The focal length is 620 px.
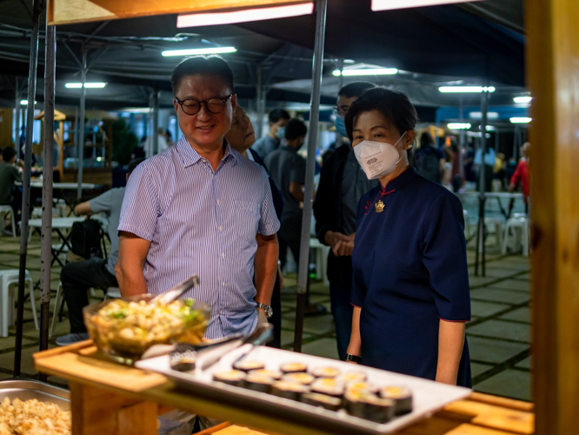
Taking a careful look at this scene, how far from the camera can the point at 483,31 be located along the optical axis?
5.01 metres

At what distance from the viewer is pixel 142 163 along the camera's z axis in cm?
211

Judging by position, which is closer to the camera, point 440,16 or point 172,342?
point 172,342

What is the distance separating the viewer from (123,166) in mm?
18062

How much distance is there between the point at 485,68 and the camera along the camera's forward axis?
233 inches

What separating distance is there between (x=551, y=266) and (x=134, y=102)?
1229 cm

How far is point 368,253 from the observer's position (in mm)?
2037

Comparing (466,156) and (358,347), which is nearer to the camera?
(358,347)

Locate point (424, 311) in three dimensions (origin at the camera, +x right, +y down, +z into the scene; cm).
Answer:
(42, 29, 195)

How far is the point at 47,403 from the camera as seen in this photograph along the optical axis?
8.01 ft

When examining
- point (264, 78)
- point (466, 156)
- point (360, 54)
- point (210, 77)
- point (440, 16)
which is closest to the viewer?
point (210, 77)

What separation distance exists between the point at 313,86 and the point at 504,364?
2.93 meters

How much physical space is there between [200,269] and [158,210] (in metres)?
0.24

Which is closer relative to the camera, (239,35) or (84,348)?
(84,348)

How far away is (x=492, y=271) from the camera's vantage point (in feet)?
29.5

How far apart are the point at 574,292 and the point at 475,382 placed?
155 inches

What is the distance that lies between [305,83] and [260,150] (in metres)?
3.86

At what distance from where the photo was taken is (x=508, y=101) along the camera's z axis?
1305 centimetres

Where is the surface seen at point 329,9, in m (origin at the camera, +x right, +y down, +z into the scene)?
(0.25, -1.31, 3.94)

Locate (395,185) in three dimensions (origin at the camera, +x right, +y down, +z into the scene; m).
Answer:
(0.35, -0.10, 2.04)

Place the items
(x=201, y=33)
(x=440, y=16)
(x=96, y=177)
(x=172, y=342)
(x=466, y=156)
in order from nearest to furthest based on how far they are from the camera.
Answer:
(x=172, y=342), (x=440, y=16), (x=201, y=33), (x=96, y=177), (x=466, y=156)

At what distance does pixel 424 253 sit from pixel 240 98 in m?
10.9

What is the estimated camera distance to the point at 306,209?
3.32 meters
